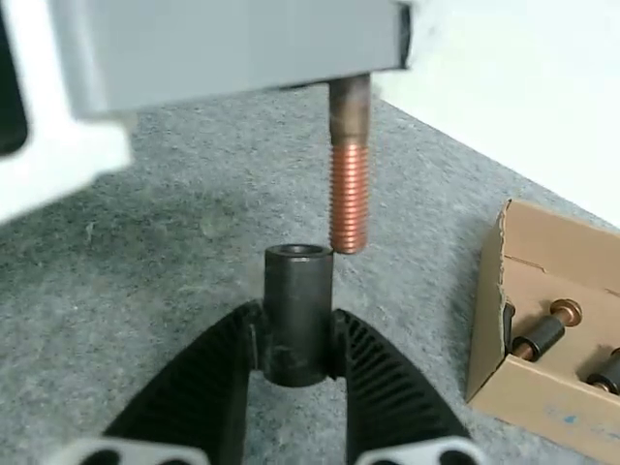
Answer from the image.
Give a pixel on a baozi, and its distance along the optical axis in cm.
Baozi not visible.

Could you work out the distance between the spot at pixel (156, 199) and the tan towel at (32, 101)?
Not in the image.

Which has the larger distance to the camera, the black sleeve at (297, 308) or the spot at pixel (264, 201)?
The spot at pixel (264, 201).

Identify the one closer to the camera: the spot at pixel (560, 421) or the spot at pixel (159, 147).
The spot at pixel (560, 421).

